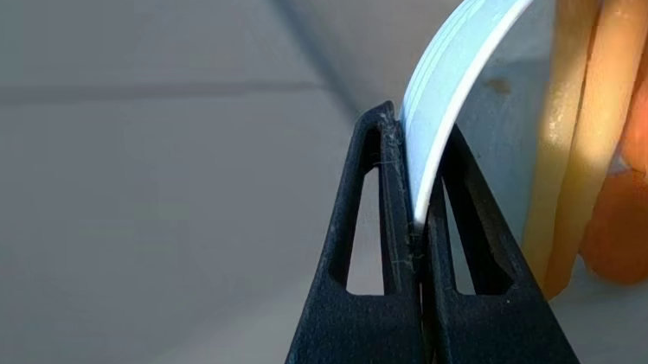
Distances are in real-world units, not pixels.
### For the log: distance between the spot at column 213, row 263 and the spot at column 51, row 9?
Just about 25.5 cm.

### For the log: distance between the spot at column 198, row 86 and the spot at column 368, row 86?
Just about 21.2 cm.

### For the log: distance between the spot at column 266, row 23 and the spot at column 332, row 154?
Just about 19.1 cm.

